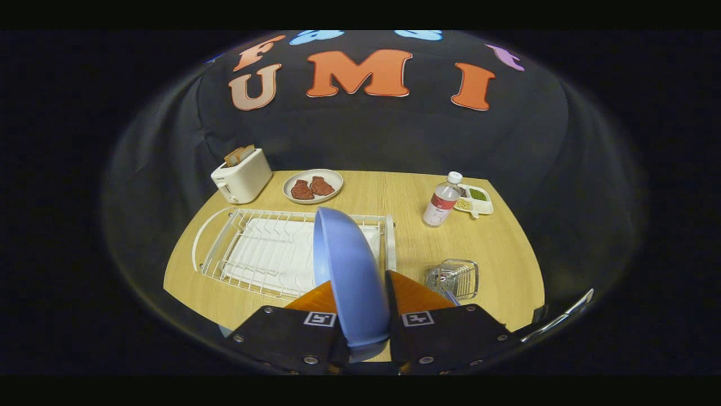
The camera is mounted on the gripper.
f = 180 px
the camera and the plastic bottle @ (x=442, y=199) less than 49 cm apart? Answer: yes
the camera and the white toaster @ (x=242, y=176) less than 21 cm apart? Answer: no
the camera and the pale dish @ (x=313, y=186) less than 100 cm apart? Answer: yes
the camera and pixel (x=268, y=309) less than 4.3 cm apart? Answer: no
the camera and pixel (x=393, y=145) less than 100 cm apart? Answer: yes
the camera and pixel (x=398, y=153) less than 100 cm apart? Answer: yes
